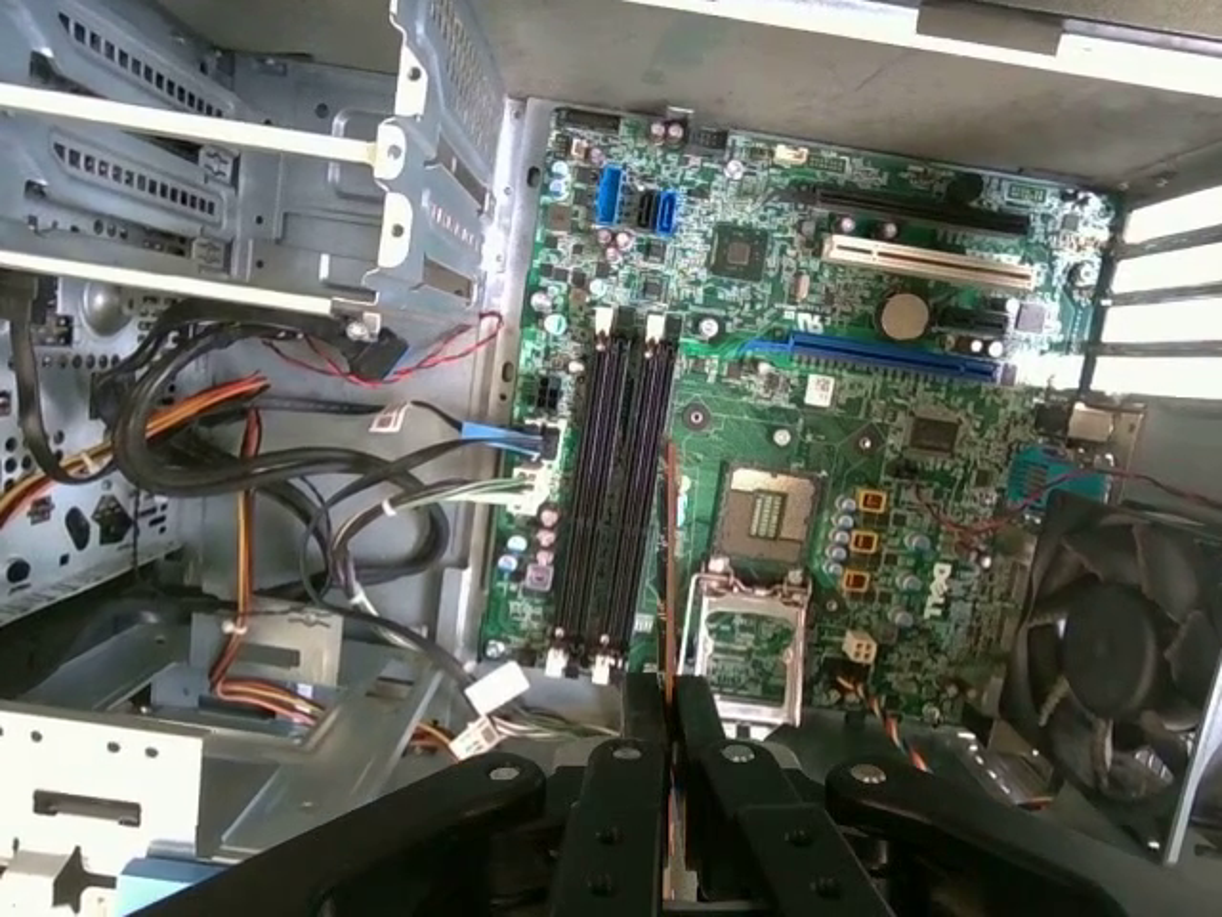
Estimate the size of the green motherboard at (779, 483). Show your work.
Physical span ≈ 24.5 cm
Edge pixels: (741, 716), (835, 147)
Span in the image = √((835 - 741)² + (716 - 147)²) = 577 px
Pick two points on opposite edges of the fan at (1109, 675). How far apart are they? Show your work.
Physical span ≈ 9.2 cm
Edge pixels: (1083, 790), (1148, 515)
Span in the image = √((1148 - 1083)² + (790 - 515)²) = 283 px
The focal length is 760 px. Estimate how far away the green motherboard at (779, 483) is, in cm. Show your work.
Distance = focal length × physical span / span in the image = 760 × 24.5 / 577 = 32.3 cm
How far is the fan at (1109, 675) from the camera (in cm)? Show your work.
Distance = focal length × physical span / span in the image = 760 × 9.2 / 283 = 24.7 cm
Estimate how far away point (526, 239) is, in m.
0.32
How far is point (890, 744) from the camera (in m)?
0.35
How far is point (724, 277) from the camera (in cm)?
32.0
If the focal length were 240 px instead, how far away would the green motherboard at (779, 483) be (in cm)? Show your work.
Distance = focal length × physical span / span in the image = 240 × 24.5 / 577 = 10.2 cm
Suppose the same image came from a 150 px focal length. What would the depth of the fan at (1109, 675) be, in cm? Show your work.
Distance = focal length × physical span / span in the image = 150 × 9.2 / 283 = 4.9 cm
